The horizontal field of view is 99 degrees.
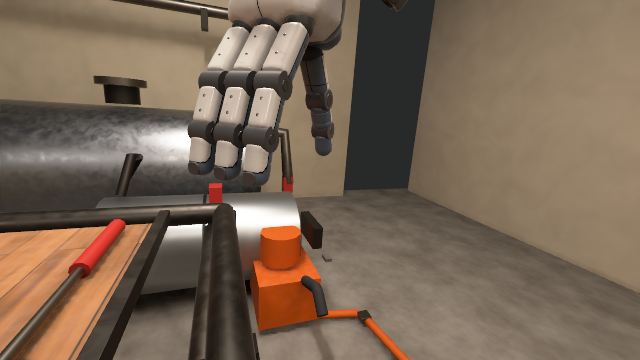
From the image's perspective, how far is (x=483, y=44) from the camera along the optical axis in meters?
3.645

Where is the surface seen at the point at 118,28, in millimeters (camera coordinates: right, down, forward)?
(-2250, -1691, 3076)

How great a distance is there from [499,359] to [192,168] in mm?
2067

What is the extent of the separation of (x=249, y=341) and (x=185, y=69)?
11.959ft

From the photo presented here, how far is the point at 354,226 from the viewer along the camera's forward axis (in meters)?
3.335

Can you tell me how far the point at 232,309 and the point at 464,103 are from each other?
14.031ft

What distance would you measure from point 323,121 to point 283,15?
0.390 ft

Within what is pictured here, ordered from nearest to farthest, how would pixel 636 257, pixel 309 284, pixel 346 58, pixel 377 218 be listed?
1. pixel 309 284
2. pixel 636 257
3. pixel 377 218
4. pixel 346 58

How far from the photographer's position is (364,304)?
77.39 inches

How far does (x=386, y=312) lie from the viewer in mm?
1900

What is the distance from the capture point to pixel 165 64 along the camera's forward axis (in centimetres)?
330.4

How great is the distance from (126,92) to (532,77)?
13.477 ft

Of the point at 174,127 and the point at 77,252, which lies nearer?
the point at 77,252

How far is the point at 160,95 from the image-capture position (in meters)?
3.364

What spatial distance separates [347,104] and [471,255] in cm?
262.8

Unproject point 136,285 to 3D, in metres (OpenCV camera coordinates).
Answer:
(-0.360, 0.207, 0.540)

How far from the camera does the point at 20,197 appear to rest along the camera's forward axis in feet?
6.323

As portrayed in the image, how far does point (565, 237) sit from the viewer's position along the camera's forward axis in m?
2.820

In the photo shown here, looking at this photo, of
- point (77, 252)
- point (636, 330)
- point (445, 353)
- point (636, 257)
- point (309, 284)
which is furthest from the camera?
point (636, 257)

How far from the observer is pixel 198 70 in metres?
3.434

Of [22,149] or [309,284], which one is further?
[22,149]

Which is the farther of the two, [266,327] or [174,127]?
[174,127]

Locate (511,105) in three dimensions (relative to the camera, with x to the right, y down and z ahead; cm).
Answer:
(230.3, -89.6, 331.3)
